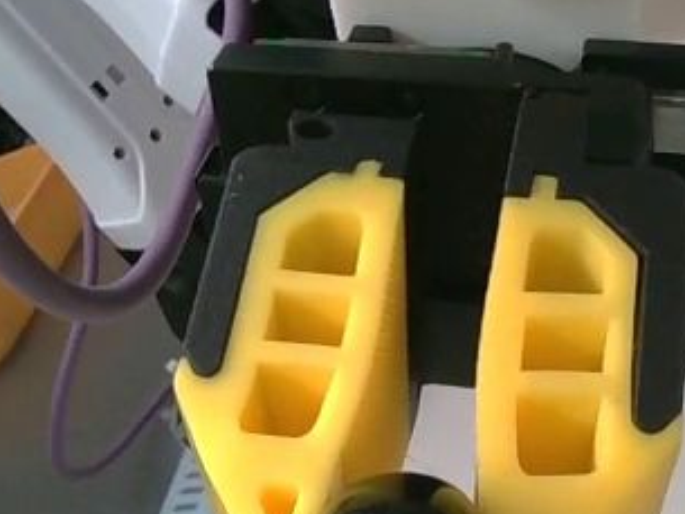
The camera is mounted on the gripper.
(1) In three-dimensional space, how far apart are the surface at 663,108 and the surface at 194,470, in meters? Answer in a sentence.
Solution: The straight-line distance between the surface at 663,108 and the surface at 194,470 is 0.427 meters.
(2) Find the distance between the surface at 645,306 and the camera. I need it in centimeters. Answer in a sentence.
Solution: The surface at 645,306 appears at a camera distance of 10.9 centimeters.
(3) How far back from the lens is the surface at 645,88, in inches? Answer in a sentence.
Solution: The camera sees the surface at 645,88 at a depth of 5.3 inches.
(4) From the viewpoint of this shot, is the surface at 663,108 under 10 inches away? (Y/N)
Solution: Y
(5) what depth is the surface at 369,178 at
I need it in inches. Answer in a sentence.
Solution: Seen from the camera, the surface at 369,178 lies at a depth of 4.9 inches.
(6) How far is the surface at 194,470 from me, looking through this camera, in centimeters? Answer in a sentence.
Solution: The z-distance from the camera to the surface at 194,470 is 51.7 centimeters.
